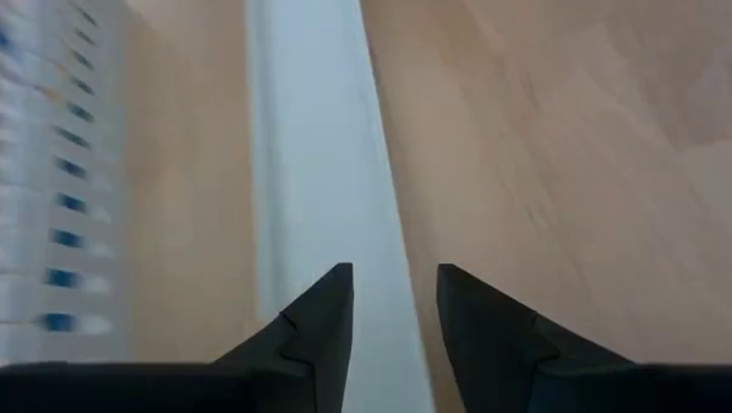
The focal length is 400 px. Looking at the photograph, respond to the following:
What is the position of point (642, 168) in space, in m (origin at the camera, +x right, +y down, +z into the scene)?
(0.094, -0.013, 0.135)

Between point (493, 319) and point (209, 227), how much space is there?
0.410ft

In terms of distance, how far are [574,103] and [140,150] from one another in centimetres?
18.6

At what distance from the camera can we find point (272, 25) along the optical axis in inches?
7.55

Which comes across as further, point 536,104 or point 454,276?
point 536,104

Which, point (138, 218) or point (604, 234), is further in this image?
point (138, 218)

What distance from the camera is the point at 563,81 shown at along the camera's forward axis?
0.498 ft

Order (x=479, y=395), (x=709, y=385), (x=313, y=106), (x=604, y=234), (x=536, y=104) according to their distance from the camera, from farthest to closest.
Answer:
(x=313, y=106), (x=536, y=104), (x=604, y=234), (x=479, y=395), (x=709, y=385)

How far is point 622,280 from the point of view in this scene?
12.5 cm

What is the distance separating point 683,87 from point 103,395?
18.4 cm

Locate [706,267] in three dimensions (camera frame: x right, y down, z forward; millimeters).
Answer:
(105, 19, 121)

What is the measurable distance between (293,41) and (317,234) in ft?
0.32

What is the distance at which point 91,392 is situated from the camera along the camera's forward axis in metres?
0.03

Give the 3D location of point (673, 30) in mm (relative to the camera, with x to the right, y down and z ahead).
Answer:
(116, -67, 150)

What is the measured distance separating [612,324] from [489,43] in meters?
0.12

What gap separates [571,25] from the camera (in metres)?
0.16

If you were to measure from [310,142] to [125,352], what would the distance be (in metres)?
0.11

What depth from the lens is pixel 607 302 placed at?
0.405ft

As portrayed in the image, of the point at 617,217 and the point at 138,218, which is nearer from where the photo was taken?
the point at 617,217

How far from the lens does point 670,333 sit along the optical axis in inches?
4.61

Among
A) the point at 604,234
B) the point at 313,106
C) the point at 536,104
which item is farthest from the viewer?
the point at 313,106

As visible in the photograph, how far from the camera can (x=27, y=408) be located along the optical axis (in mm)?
35

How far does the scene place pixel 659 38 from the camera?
5.91 inches
